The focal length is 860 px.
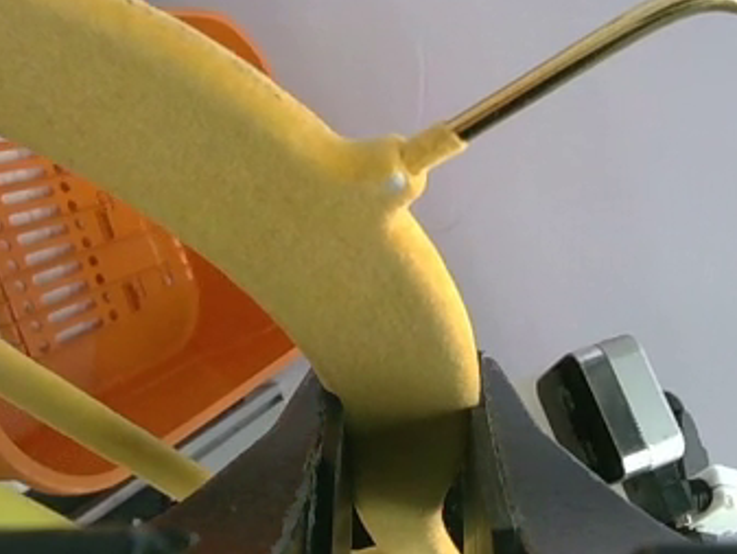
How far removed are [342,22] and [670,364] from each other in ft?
1.421

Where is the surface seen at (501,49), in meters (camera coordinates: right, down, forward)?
(0.118, -0.200, 0.747)

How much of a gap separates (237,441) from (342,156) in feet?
2.389

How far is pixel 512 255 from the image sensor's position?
2.581 feet

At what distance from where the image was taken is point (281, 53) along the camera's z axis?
83.3 centimetres

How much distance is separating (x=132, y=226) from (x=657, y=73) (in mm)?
469

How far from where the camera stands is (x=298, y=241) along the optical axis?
0.342ft

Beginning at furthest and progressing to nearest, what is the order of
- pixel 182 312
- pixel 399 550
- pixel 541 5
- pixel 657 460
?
pixel 182 312 > pixel 541 5 > pixel 657 460 > pixel 399 550

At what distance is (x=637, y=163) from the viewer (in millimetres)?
722

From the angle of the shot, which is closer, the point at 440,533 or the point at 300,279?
the point at 300,279

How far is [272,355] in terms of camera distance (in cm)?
66.3

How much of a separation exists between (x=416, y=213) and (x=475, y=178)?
68 mm

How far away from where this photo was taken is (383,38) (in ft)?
2.585

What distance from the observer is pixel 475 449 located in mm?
114

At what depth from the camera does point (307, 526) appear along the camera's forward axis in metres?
0.089

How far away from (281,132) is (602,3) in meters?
0.677

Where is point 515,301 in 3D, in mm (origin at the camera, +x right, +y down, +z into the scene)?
(138, 23, 796)

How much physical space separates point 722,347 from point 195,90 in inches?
28.24

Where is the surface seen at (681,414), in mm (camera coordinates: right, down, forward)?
(98, 43, 264)

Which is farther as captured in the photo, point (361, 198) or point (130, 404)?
point (130, 404)

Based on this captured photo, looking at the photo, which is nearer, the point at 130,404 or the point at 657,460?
the point at 657,460

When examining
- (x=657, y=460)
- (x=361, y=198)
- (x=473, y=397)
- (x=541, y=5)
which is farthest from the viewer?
(x=541, y=5)

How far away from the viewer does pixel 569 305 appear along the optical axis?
2.544 ft
